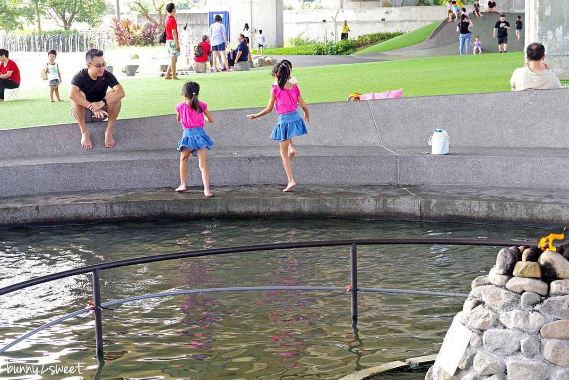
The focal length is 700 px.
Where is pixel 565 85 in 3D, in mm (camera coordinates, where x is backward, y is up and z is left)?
(-11136, 1662, -4490)

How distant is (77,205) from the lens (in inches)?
342

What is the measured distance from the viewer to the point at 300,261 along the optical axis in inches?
279

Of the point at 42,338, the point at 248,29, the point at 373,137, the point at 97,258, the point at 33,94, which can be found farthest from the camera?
the point at 248,29

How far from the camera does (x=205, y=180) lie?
8.97m

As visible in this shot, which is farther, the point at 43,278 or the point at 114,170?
the point at 114,170

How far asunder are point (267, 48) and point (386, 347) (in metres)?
35.6

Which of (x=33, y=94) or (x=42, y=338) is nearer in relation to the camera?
(x=42, y=338)

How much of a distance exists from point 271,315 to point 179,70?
19.3m

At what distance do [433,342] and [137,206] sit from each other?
4883 mm

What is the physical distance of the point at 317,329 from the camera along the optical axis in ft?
17.0

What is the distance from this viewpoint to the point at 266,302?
19.4 ft

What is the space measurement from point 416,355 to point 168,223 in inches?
187

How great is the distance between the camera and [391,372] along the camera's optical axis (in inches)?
155

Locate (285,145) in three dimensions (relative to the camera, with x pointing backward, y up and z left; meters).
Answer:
(-8.95, 0.56, -0.02)

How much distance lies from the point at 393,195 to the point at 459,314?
5681 millimetres

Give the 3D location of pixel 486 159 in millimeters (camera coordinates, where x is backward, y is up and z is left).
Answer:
(-9122, 402, -2645)

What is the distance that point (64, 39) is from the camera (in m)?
50.1

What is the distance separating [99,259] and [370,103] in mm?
5128

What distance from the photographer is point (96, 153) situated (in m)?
10.5

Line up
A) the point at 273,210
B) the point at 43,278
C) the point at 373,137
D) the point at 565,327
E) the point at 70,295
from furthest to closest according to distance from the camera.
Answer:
the point at 373,137 > the point at 273,210 > the point at 70,295 > the point at 43,278 > the point at 565,327

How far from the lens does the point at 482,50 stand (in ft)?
91.0

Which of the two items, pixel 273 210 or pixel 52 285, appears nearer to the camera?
pixel 52 285
